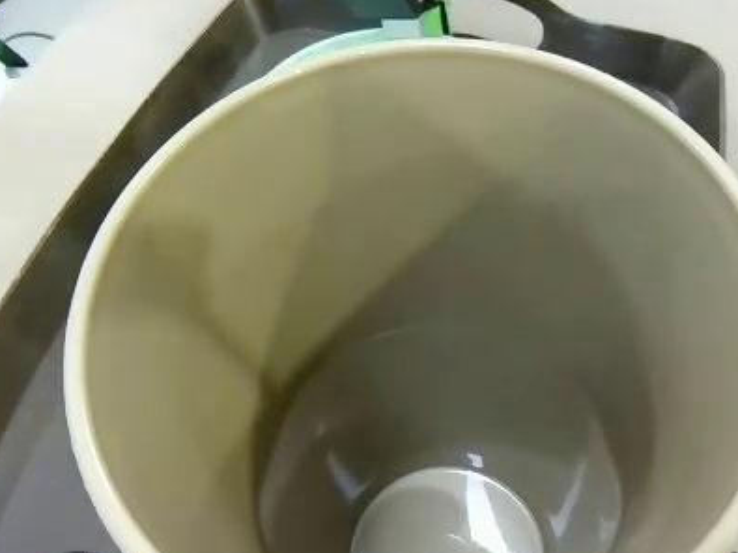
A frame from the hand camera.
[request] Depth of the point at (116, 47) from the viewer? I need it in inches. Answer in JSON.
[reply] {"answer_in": 16.9}
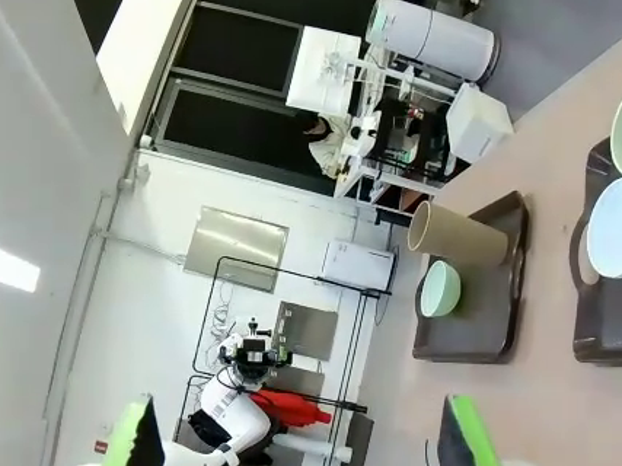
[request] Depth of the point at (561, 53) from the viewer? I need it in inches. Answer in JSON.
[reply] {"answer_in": 96.2}
